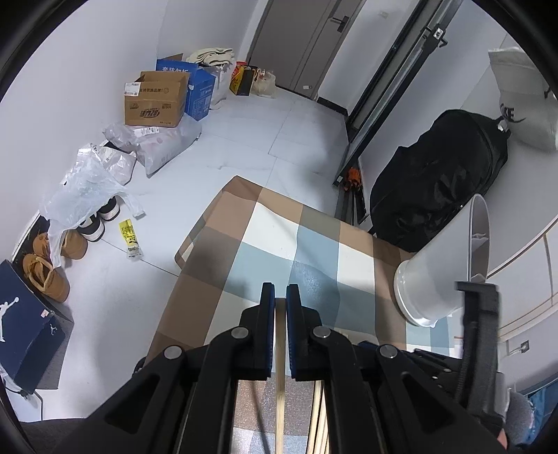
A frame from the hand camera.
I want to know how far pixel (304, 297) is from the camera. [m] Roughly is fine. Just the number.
0.23
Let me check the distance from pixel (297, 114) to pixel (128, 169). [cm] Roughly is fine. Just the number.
139
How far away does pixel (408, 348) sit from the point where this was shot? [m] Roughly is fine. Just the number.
0.23
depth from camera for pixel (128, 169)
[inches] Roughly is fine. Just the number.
27
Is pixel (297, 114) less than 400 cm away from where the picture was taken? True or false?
True
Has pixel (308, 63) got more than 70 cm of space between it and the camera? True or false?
True
